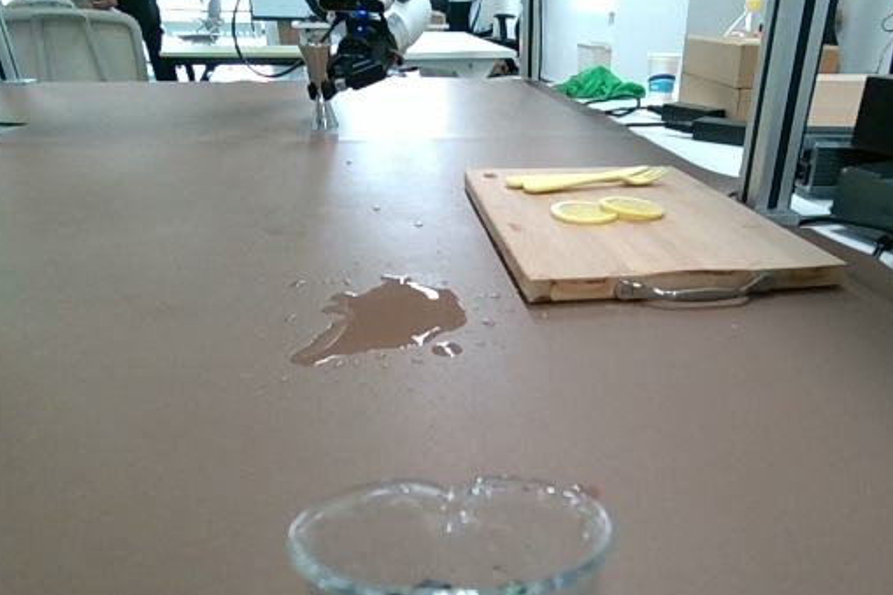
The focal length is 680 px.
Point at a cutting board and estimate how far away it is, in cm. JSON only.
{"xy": [709, 241], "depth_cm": 53.3}
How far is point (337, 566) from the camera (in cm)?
17.6
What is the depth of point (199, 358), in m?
0.380
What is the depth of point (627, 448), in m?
0.312
